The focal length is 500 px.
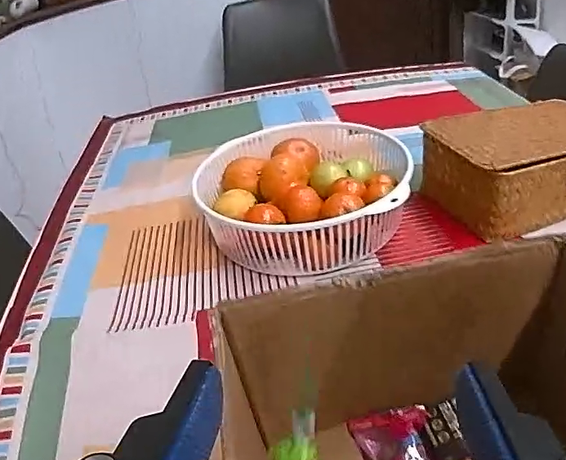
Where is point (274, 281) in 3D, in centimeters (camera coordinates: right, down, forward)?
(-0.9, 5.3, 52.1)

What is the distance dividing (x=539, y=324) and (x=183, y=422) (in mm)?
300

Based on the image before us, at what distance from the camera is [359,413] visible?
0.336 meters

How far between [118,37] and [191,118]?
98.1 centimetres

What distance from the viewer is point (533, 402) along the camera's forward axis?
13.48 inches

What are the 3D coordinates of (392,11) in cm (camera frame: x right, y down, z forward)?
(50.5, -106.0, 222.0)

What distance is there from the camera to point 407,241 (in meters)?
0.543

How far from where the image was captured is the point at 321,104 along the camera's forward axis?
947 millimetres

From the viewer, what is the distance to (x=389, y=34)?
7.509ft

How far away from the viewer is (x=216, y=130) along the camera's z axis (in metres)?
0.905

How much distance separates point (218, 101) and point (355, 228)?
662 mm

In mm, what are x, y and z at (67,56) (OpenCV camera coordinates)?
(-836, -656, 1718)

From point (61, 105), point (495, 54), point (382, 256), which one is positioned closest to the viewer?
point (382, 256)

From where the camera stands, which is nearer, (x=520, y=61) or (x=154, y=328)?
(x=154, y=328)

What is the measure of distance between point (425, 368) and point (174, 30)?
1.710 metres

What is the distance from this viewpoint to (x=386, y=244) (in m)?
0.545

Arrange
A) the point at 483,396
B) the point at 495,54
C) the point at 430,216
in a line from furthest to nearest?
the point at 495,54 > the point at 430,216 > the point at 483,396

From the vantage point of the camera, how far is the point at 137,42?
5.686ft

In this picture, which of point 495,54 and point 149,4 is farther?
point 495,54

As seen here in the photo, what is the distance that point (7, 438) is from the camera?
1.234ft

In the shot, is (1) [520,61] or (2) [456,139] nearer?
(2) [456,139]

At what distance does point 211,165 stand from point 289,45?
1064mm

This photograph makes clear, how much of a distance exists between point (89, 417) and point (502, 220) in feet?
1.488
